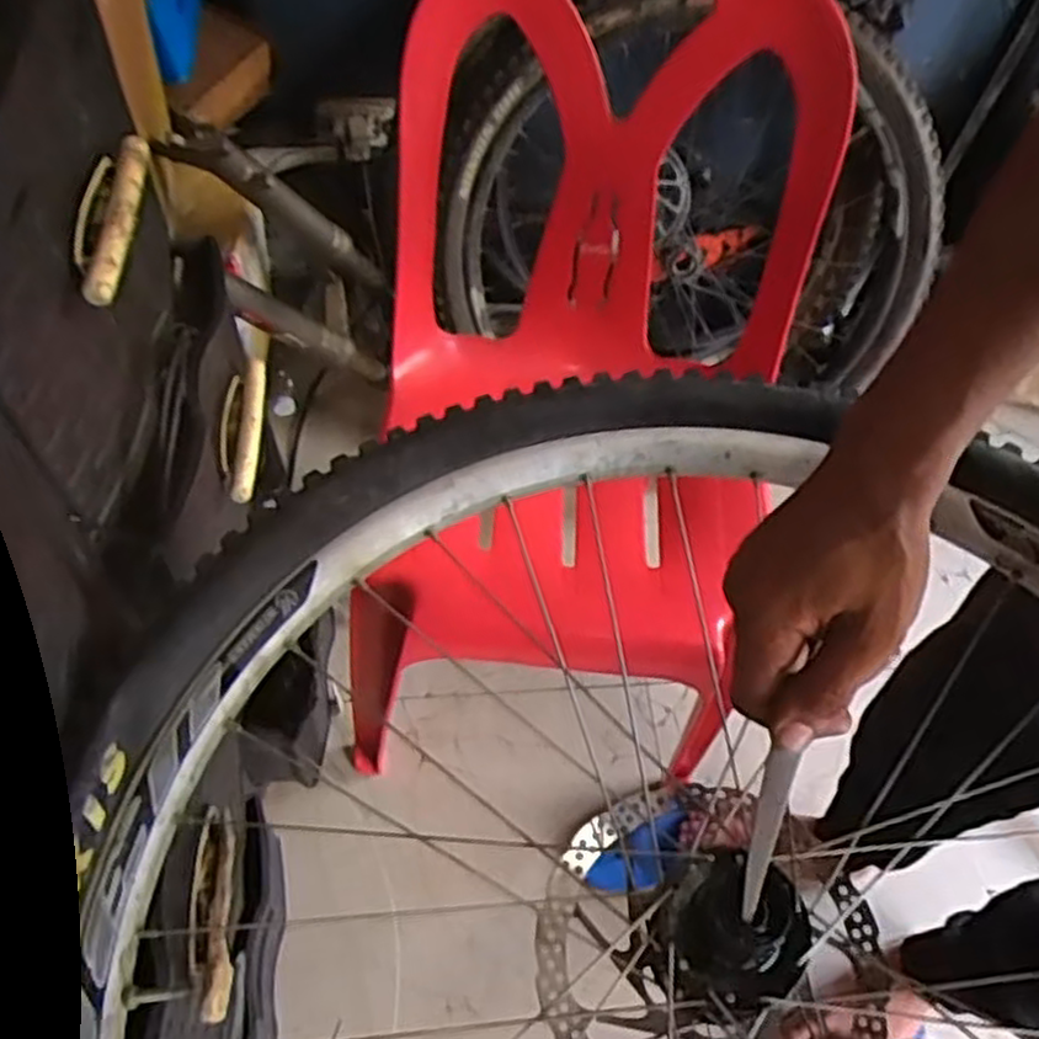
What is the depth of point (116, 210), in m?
0.52
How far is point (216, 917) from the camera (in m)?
0.51
